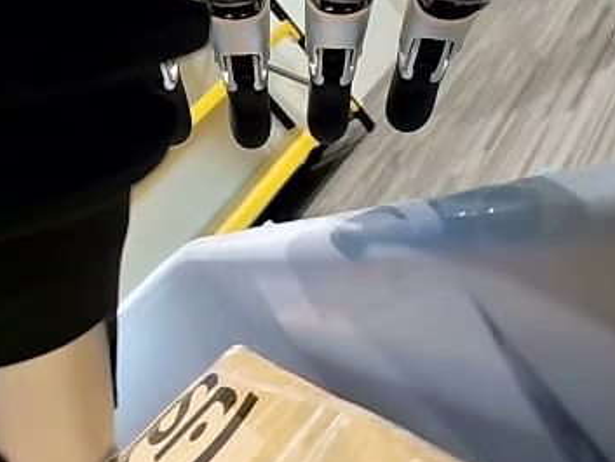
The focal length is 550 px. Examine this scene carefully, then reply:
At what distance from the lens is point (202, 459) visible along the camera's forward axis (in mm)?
192

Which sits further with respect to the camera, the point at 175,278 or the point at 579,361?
the point at 175,278

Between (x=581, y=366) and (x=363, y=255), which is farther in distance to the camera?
(x=363, y=255)

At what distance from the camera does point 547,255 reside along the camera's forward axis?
13.3 centimetres

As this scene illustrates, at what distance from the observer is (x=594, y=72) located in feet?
3.62

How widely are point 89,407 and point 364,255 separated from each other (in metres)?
0.12

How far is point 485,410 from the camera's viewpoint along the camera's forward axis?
0.18 m

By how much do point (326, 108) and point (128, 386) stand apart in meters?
0.19

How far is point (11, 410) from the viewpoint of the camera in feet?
0.23

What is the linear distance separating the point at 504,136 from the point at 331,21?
3.637 ft

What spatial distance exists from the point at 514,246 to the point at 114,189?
4.20 inches

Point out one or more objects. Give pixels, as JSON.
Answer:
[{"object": "plastic box", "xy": [605, 293]}]

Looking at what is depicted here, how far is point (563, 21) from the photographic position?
4.674 ft

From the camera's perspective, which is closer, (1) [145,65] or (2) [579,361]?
(1) [145,65]

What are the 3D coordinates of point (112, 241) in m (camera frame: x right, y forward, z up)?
(-0.025, 0.070, -0.001)

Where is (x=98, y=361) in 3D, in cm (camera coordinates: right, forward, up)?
(-2.9, 7.6, -1.8)

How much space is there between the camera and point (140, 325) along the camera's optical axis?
0.939 ft

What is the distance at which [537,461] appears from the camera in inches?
6.83
